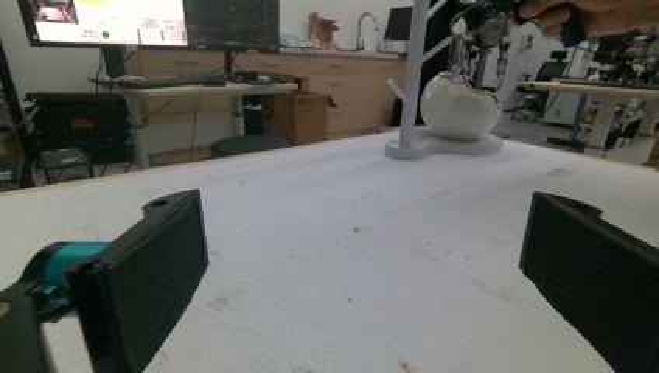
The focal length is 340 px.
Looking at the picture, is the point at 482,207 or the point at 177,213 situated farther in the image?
the point at 482,207

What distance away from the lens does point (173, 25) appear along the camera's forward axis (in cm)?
152.0

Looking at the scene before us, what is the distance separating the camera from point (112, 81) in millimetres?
1339

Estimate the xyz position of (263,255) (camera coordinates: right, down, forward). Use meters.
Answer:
(-0.048, 0.050, 0.243)

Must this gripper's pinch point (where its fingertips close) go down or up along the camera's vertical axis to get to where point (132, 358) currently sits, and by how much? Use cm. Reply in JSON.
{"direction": "down", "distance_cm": 2.2}

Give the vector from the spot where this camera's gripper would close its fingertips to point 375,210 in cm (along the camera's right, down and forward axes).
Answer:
(3.4, 1.5, 21.0)

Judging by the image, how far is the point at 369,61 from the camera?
3138mm

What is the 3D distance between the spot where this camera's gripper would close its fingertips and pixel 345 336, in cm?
9.4

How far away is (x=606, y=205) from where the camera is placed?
360 mm

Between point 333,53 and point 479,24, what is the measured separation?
2653 mm

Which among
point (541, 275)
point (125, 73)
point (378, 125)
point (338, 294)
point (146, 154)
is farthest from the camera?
point (378, 125)

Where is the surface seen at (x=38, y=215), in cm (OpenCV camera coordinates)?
(-24.8, 2.4, 28.5)

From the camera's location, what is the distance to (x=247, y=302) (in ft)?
0.643

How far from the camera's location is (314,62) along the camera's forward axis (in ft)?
9.185

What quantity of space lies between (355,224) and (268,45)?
181.0cm

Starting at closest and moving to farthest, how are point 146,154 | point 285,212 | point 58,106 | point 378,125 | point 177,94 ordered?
point 285,212 → point 177,94 → point 146,154 → point 58,106 → point 378,125

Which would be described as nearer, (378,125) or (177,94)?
(177,94)

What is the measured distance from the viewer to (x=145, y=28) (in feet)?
4.746

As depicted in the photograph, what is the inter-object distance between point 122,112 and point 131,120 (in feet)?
1.953

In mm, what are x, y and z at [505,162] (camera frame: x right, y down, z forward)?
(264, -36, 503)

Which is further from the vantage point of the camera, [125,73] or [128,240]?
[125,73]

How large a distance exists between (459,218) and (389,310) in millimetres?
155

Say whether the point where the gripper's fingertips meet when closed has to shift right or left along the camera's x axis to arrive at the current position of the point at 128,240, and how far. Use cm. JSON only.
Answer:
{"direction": "left", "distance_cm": 4.7}

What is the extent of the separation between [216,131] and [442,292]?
6.380 ft

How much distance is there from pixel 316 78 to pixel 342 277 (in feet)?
9.172

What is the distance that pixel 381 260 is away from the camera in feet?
0.799

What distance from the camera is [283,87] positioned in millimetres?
1628
